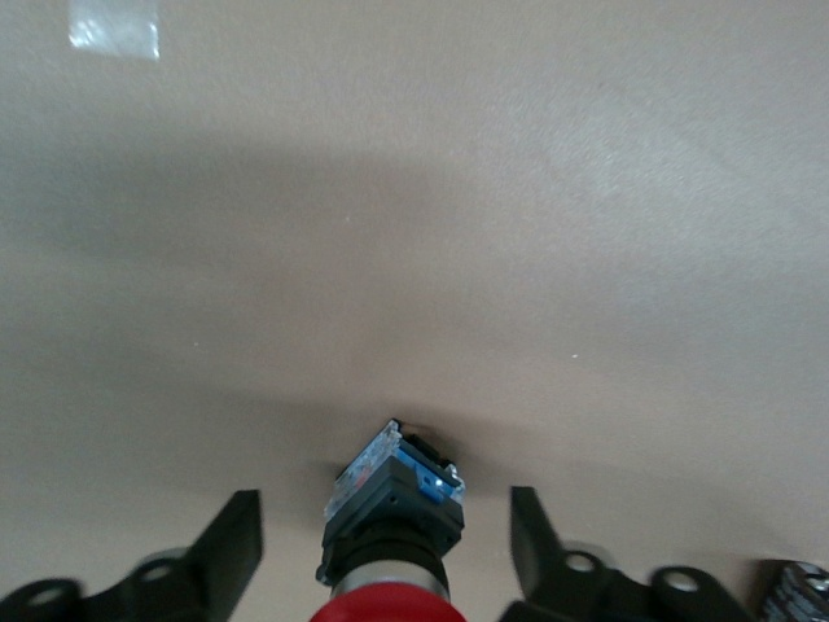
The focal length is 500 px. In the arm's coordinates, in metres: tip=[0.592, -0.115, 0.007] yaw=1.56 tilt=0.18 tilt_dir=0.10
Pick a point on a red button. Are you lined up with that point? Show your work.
Red button: pixel (387, 518)
Where the gripper would land: (388, 477)
Gap right in the image: about 0.002 m
Gap up in the image: about 0.011 m (measured in the arm's xy plane; from this camera angle, the point appears below the landing spot)
Image right, in the arm's axes = (cos(yaw), sin(yaw)) = (cos(1.56), sin(1.56)) = (0.011, 1.000)
Image up, in the arm's axes = (-sin(yaw), cos(yaw)) = (-1.000, 0.011)
Move = gap right * image right + gap up * image up = 0.002 * (0.011, 1.000) + 0.011 * (-1.000, 0.011) = (-0.011, 0.002) m
Target = tip + move = (0.592, -0.115) + (-0.011, 0.002) = (0.581, -0.113) m
Length of the move = sqrt((-0.011)^2 + 0.002^2) = 0.011 m
Lined up (within 0.02 m)? 0.011 < 0.02, so yes
